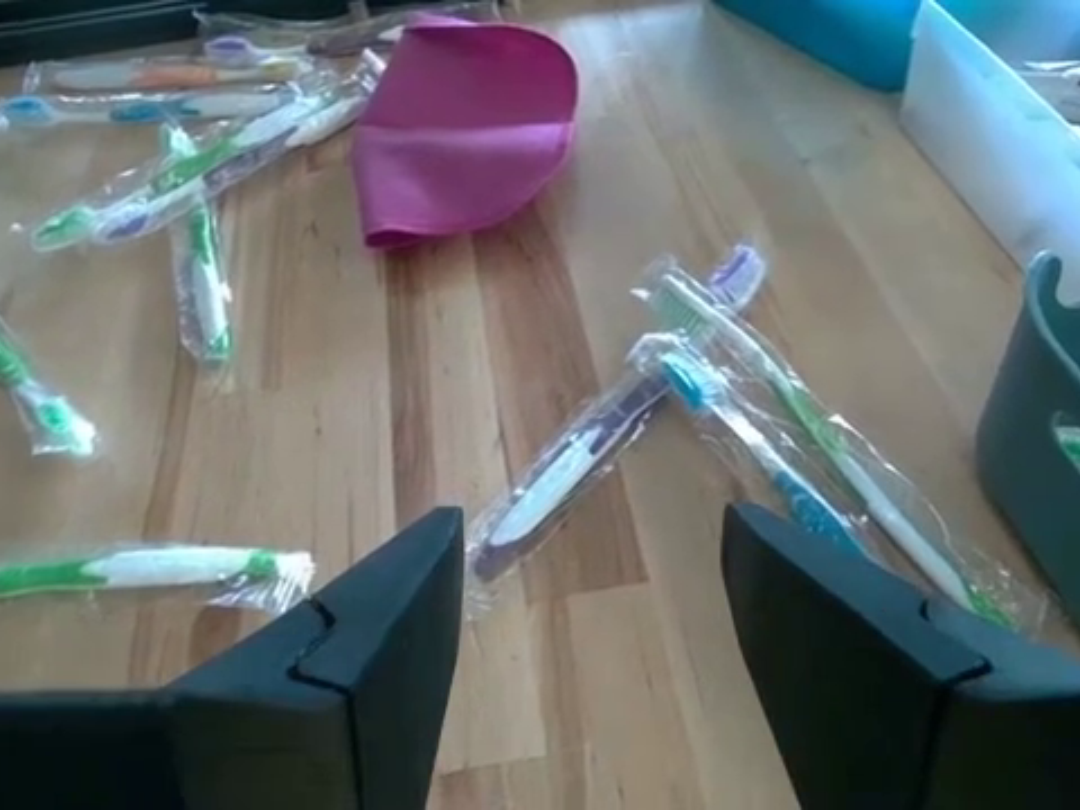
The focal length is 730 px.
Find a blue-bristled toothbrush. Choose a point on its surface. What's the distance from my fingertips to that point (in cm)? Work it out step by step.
Where the fingertips would meet: at (607, 527), depth ~ 10.9 cm
Blue-bristled toothbrush: at (689, 313), depth ~ 30.6 cm
Forward = object depth - fingertip depth = 30.6 - 10.9 = 19.7 cm
Right of the fingertips ~ 5.4 cm
Down from the fingertips ~ -5.6 cm
Distance = sqrt(forward**2 + right**2 + down**2) = sqrt(19.7**2 + 5.4**2 + (-5.6)**2) = 21.2 cm
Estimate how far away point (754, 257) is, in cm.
32.8
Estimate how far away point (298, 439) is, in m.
0.298
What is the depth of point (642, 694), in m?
0.231
